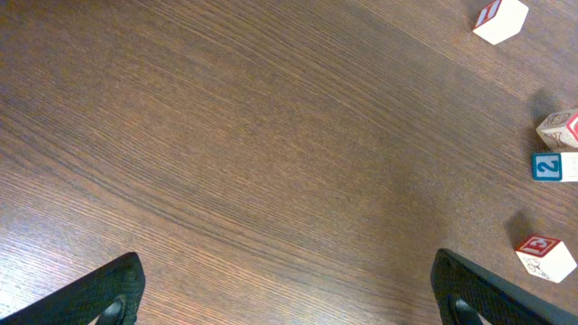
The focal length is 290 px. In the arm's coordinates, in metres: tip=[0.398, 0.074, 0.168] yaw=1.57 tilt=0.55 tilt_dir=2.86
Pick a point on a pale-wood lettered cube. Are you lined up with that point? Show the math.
Pale-wood lettered cube: at (543, 252)
Spot straight below the gripper: (256, 213)
Offset right in the picture: about 0.284 m
Offset up in the picture: about -0.039 m
Picture right, in the arm's axes = (cos(yaw), sin(yaw)) = (cos(1.57), sin(1.57)) = (0.001, 1.000)
Picture up, in the arm's axes = (-sin(yaw), cos(yaw)) = (-1.000, 0.001)
Move = offset right * picture right + offset up * picture up = 0.284 * (0.001, 1.000) + (-0.039) * (-1.000, 0.001) = (0.039, 0.284) m
New position = tip + move = (0.398, 0.074) + (0.039, 0.284) = (0.437, 0.358) m
Distance to move = sqrt(0.039^2 + 0.284^2) = 0.287 m
Lined up (within 0.02 m)? 0.287 >= 0.02, so no
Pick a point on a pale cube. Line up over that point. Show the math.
Pale cube: at (556, 130)
Spot straight below the gripper: (256, 213)
Offset right in the picture: about 0.313 m
Offset up in the picture: about 0.086 m
Picture right, in the arm's axes = (cos(yaw), sin(yaw)) = (cos(1.57), sin(1.57)) = (0.001, 1.000)
Picture up, in the arm's axes = (-sin(yaw), cos(yaw)) = (-1.000, 0.001)
Move = offset right * picture right + offset up * picture up = 0.313 * (0.001, 1.000) + 0.086 * (-1.000, 0.001) = (-0.086, 0.313) m
New position = tip + move = (0.398, 0.074) + (-0.086, 0.313) = (0.312, 0.387) m
Distance to move = sqrt((-0.086)^2 + 0.313^2) = 0.325 m
Lined up before the move (within 0.02 m)? 0.325 >= 0.02, so no
